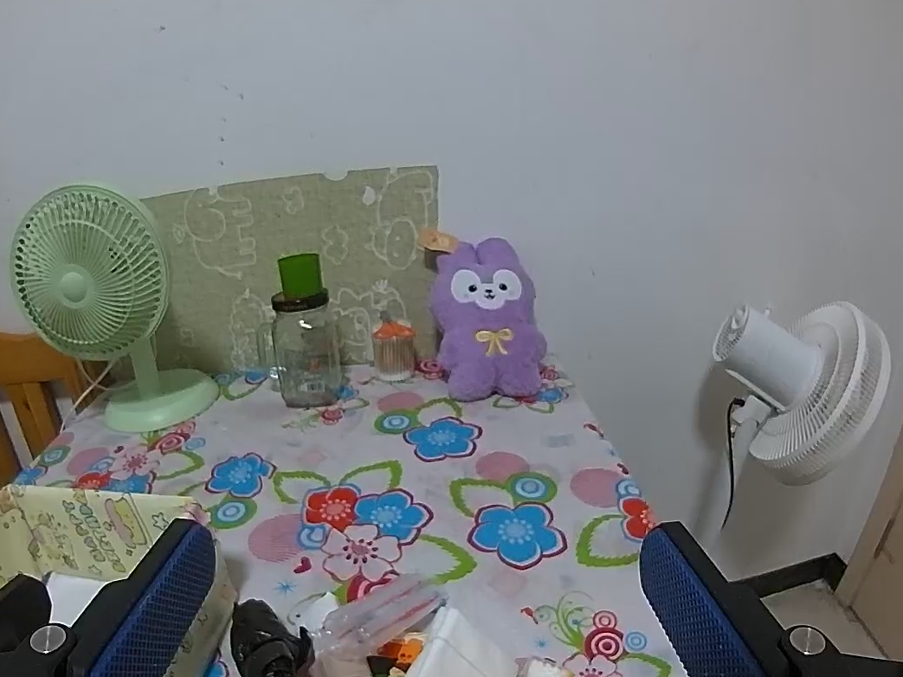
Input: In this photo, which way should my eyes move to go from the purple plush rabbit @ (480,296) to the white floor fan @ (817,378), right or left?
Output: right
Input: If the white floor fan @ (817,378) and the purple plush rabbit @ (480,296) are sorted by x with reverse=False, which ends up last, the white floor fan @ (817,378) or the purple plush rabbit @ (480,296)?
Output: the white floor fan
